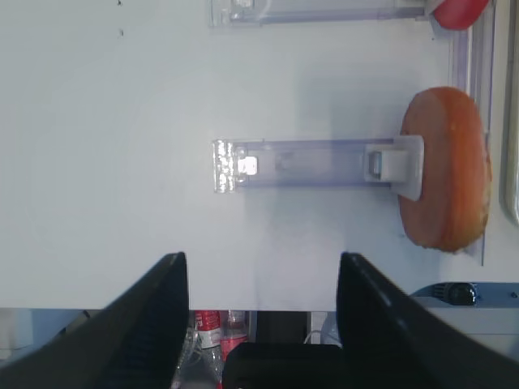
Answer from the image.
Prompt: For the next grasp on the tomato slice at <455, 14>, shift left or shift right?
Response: right

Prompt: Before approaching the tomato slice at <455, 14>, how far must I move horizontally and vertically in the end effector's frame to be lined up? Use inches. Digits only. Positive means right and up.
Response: [4.3, 2.9]

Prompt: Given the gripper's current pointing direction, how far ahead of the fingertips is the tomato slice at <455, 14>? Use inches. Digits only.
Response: 5.4

